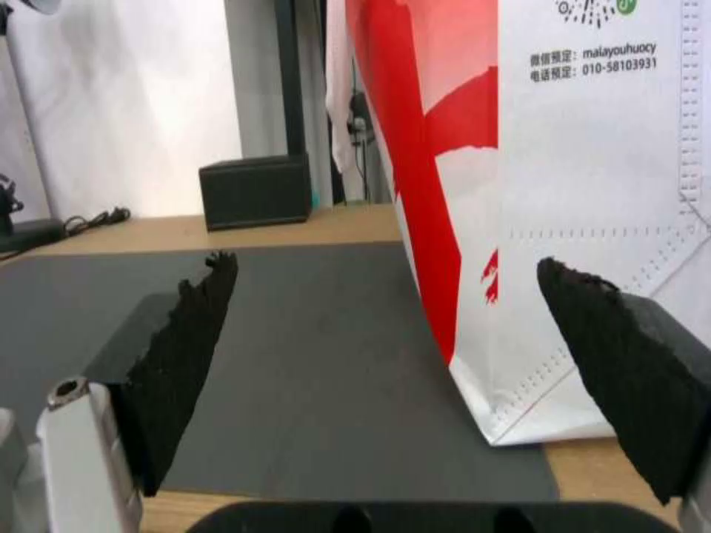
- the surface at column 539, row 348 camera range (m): 0.201
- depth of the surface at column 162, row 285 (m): 0.495
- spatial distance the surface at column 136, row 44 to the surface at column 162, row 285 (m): 0.569
